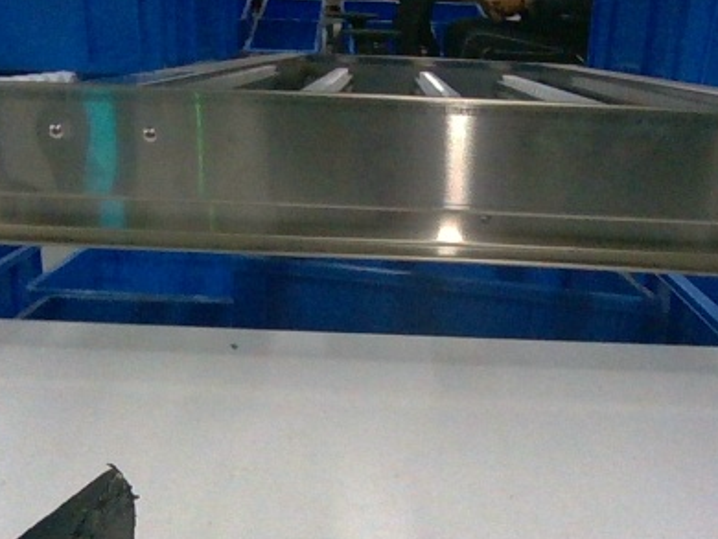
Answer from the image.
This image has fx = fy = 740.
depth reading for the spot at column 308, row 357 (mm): 514
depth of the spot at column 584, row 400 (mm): 477
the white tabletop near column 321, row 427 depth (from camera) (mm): 445
